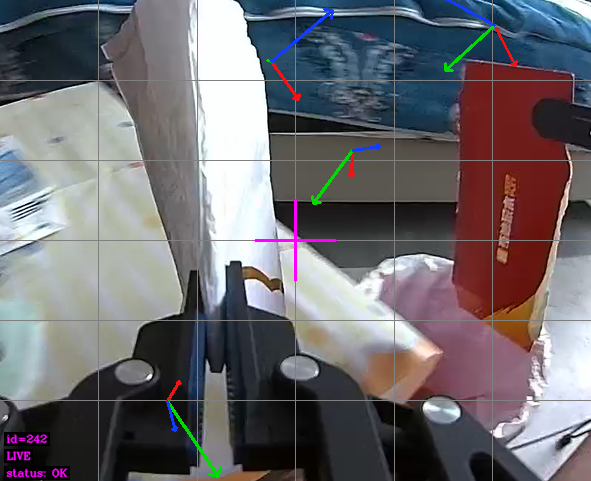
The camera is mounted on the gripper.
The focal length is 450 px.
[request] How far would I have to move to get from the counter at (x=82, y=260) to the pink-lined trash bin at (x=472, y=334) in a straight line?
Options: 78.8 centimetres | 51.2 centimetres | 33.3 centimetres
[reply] 51.2 centimetres
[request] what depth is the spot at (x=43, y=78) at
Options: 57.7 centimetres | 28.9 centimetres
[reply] 57.7 centimetres
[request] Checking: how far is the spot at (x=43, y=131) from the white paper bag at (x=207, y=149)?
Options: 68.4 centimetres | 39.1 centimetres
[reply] 39.1 centimetres
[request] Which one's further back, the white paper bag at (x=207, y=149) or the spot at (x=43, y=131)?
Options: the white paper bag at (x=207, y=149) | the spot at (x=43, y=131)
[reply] the spot at (x=43, y=131)
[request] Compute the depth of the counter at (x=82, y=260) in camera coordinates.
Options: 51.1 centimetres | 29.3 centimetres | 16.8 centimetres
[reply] 29.3 centimetres
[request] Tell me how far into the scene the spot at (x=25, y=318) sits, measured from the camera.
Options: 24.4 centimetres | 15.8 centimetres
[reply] 24.4 centimetres
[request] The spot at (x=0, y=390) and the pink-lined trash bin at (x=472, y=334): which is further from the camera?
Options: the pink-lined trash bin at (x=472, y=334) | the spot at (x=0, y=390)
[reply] the pink-lined trash bin at (x=472, y=334)
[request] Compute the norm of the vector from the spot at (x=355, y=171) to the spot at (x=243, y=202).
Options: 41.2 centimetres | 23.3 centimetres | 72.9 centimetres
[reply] 72.9 centimetres
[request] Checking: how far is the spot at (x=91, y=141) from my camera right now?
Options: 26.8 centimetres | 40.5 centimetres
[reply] 40.5 centimetres
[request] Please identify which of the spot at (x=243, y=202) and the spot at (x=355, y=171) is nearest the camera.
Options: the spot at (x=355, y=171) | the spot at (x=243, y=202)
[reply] the spot at (x=243, y=202)
